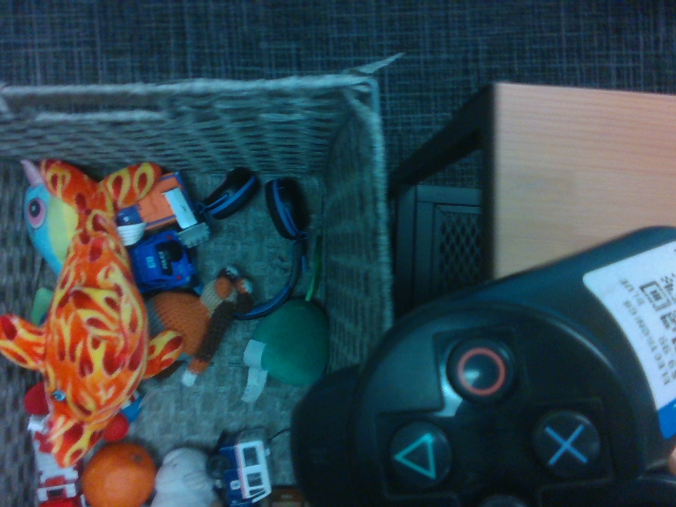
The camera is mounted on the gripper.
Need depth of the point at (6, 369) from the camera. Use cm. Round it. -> Roughly 67 centimetres
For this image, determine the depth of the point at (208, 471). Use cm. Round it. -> Roughly 71 centimetres
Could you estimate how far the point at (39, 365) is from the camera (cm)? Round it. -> Roughly 61 centimetres
